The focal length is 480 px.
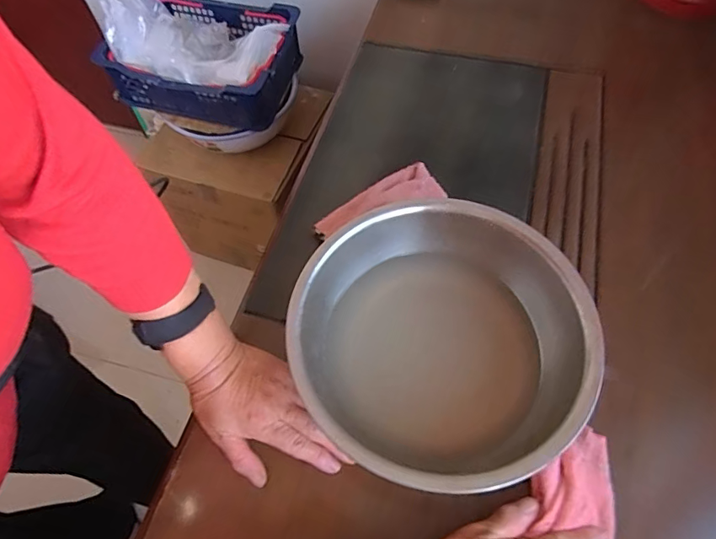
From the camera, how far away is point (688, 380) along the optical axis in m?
0.52

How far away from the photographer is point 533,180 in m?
0.64

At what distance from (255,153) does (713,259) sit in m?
0.92

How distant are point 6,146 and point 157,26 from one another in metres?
0.88

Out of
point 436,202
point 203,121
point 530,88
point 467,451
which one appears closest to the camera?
point 467,451

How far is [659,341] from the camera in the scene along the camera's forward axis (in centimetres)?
54.0

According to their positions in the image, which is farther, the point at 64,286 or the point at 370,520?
the point at 64,286

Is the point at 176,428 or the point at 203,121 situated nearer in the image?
the point at 203,121

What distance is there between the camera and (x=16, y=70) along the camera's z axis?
270 millimetres

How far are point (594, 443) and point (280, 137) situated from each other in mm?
945

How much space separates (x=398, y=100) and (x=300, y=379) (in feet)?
1.54

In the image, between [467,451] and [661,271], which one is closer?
[467,451]

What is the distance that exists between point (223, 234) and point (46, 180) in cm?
101.0

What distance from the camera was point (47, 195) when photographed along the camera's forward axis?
0.31 meters

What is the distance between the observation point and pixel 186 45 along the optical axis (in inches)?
38.34

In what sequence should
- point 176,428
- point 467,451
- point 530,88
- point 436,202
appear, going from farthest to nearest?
point 176,428 > point 530,88 > point 436,202 > point 467,451

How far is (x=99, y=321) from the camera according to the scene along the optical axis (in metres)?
1.27

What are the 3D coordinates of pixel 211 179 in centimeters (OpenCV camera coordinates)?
(-33.8, -20.8, 109.6)

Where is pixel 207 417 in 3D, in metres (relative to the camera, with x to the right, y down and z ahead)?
(-0.139, 0.136, 0.443)

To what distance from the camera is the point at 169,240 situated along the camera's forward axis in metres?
0.40

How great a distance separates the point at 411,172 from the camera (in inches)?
23.78

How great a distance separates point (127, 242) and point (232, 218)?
2.838 feet

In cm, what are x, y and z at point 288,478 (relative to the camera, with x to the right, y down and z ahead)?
(-7.0, 21.0, 48.1)
